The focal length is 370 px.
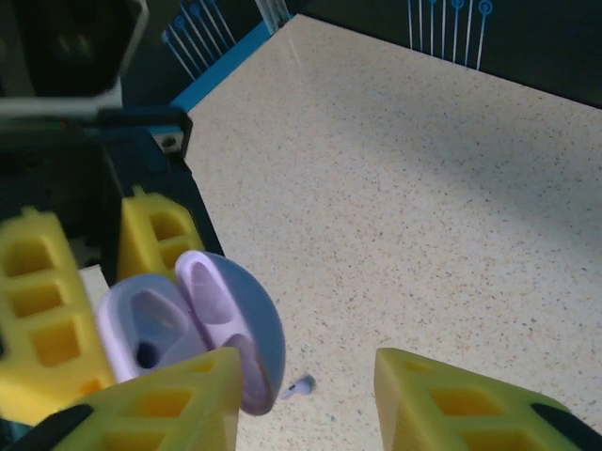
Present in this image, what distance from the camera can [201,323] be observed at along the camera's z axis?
0.104 meters

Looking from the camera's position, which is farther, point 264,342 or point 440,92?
point 440,92

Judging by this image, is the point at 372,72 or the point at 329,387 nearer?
the point at 329,387

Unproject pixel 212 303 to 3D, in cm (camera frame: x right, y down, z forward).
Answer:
(-2.5, 2.1, 10.2)

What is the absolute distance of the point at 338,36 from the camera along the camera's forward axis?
625mm

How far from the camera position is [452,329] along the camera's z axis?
353mm

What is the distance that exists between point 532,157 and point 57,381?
0.468 m

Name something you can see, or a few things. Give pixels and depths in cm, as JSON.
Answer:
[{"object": "lid", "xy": [239, 329], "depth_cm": 9.6}]

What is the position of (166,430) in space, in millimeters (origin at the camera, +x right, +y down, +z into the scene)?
(-21, 31, 57)

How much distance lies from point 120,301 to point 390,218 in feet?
1.210

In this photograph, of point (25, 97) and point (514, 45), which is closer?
point (25, 97)

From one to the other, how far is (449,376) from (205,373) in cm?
4.9

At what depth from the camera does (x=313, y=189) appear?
48.6 cm

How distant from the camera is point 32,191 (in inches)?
3.96

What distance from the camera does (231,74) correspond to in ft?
2.198

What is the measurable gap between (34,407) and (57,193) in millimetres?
65

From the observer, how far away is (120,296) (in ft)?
0.312

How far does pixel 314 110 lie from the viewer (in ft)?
1.826
